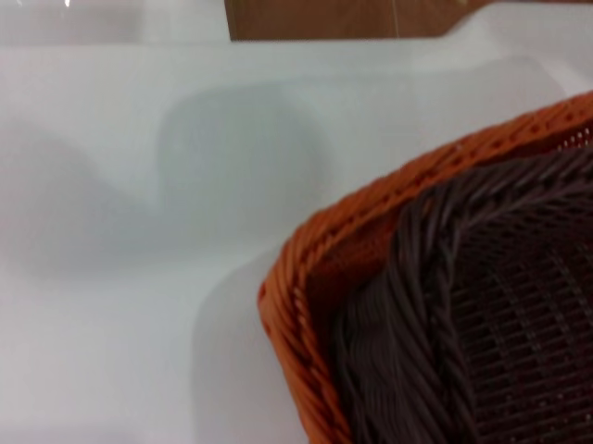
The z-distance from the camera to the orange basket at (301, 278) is 20.8 cm.
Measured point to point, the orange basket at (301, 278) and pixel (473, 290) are 14.8 cm apart.
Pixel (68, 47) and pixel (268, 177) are 11.5 cm apart.
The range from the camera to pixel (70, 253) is 26.4 cm.
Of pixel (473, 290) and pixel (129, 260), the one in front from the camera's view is pixel (129, 260).
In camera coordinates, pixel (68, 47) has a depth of 26.5 cm.
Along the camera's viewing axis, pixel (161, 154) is 28.3 cm out.
